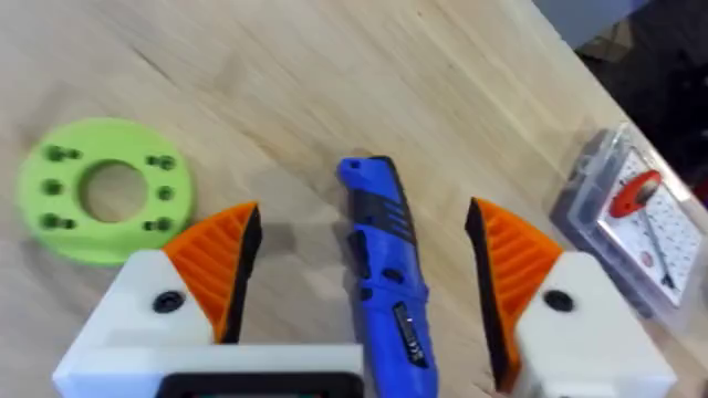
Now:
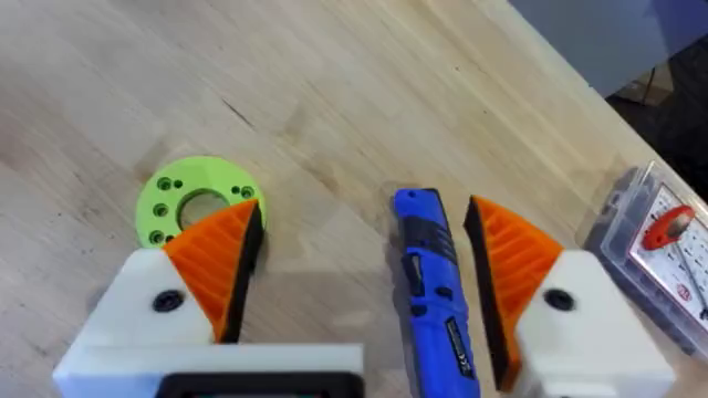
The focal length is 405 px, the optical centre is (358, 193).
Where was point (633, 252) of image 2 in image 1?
[600, 220]
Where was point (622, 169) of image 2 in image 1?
[591, 131]
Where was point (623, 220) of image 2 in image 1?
[592, 187]
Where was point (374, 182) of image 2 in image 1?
[325, 148]
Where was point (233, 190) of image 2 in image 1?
[150, 161]
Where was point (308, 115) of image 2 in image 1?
[243, 67]
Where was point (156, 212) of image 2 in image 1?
[47, 190]
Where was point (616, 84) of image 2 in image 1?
[580, 40]
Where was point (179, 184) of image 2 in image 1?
[76, 154]
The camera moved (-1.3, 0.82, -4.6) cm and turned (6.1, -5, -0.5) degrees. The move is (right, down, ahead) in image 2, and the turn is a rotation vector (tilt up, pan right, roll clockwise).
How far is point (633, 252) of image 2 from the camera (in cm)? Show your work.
In image 1: (600, 220)
Lens distortion: small
Without the rotation = (600, 220) rotated by (-6.1, 5, 0.5) degrees = (654, 269)
Parallax in x = 654 - 633 = 21 px
Pixels from centre = 654 - 358 = 296 px
Depth = (focal length × move right - pixels from centre × move ahead) / parallax = (405 × (-1.3) - 296 × (-4.6)) / 21 = (-526.5 - (-1361.6)) / 21 = 835.1 / 21 = 39.8 cm
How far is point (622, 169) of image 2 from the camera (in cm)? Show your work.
In image 1: (591, 131)
Lens distortion: small
Without the rotation = (591, 131) rotated by (-6.1, 5, 0.5) degrees = (638, 175)
Parallax in x = 638 - 622 = 16 px
Pixels from centre = 638 - 358 = 280 px
Depth = (focal length × move right - pixels from centre × move ahead) / parallax = (405 × (-1.3) - 280 × (-4.6)) / 16 = (-526.5 - (-1288)) / 16 = 761.5 / 16 = 47.6 cm
